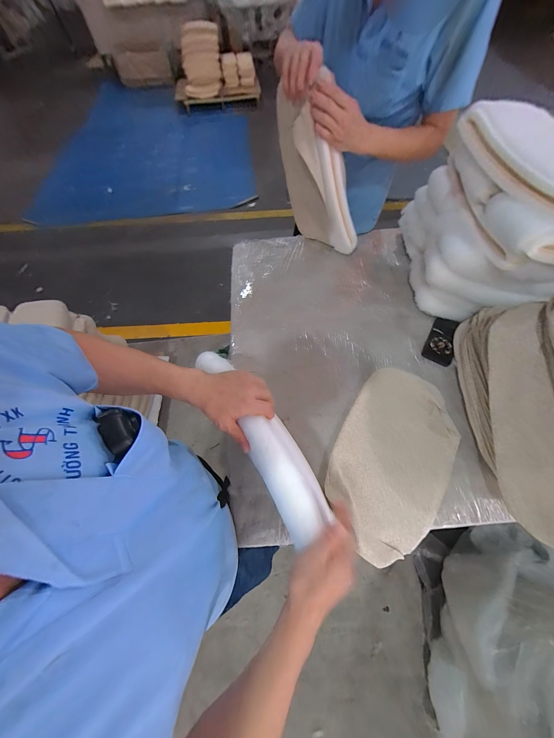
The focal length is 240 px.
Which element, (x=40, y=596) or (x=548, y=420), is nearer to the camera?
(x=40, y=596)

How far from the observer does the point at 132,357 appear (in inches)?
15.44

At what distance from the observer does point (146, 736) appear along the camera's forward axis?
0.164 metres

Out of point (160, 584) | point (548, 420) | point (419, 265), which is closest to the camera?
point (160, 584)

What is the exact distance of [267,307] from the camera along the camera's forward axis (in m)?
0.826

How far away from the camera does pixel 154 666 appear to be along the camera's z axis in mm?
183

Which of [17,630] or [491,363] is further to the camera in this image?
[491,363]

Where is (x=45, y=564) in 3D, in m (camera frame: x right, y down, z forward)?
(-0.138, 0.117, 0.142)

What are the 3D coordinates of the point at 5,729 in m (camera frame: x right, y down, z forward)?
(-0.133, 0.177, 0.117)

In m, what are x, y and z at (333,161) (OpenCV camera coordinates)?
(0.153, -0.559, 0.643)

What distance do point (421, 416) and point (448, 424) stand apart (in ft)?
0.215

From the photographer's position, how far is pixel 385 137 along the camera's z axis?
62.3 centimetres

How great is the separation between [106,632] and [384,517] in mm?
544

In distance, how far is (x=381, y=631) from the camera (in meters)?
0.963

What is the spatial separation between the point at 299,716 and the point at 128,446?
1.410m

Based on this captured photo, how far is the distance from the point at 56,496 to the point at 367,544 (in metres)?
0.549

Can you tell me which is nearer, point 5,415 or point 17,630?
point 17,630

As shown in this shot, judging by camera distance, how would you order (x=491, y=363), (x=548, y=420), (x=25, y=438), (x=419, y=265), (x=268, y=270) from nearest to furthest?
(x=25, y=438) → (x=548, y=420) → (x=491, y=363) → (x=419, y=265) → (x=268, y=270)

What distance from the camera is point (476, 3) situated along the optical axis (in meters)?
0.473

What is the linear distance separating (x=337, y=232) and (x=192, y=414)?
1163 millimetres

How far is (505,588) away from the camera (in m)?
0.806

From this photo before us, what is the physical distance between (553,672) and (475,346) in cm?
93.5

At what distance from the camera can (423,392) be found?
2.140ft
